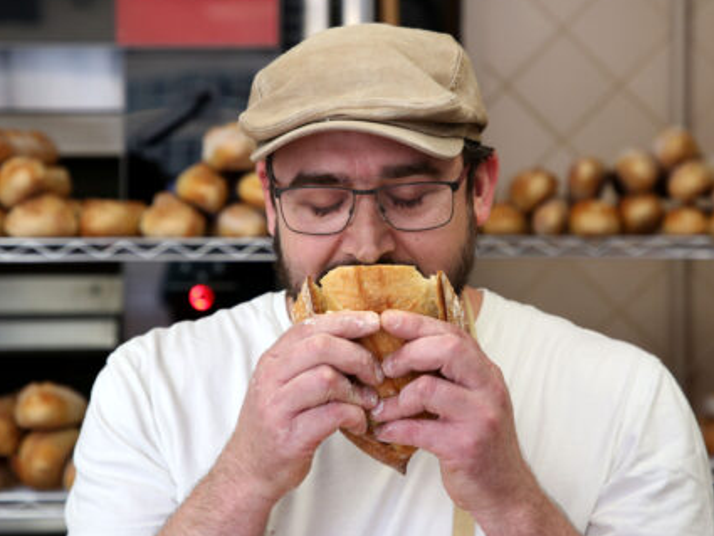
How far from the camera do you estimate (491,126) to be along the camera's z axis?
2.59m

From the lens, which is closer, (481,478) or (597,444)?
(481,478)

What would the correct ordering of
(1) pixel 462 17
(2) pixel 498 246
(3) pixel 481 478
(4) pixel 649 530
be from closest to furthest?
1. (3) pixel 481 478
2. (4) pixel 649 530
3. (2) pixel 498 246
4. (1) pixel 462 17

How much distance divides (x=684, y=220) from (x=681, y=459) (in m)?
1.03

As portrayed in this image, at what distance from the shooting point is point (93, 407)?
123 cm

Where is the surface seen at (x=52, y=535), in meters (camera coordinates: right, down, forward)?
(-0.75, 0.66, 2.34)

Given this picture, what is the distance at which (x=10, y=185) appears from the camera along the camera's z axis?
2054mm

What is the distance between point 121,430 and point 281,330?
245mm

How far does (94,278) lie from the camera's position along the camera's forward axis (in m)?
2.38

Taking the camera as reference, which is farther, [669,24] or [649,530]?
[669,24]

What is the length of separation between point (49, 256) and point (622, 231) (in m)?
1.24

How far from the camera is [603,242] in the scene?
2032 millimetres

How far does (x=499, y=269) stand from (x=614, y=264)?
0.32 meters

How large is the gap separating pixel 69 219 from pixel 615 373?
1261 mm

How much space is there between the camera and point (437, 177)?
3.79ft

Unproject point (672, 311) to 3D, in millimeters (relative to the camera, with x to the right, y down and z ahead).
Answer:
(877, 121, 2614)

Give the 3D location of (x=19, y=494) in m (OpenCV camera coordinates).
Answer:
(-0.71, 0.47, 1.98)

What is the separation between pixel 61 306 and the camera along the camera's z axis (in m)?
2.38

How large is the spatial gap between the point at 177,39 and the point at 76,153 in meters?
0.40

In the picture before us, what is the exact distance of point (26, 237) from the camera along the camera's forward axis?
1985mm

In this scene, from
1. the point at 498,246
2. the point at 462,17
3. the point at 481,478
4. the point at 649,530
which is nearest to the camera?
the point at 481,478

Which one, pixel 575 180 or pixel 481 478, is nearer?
pixel 481 478

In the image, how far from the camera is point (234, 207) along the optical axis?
2.07m
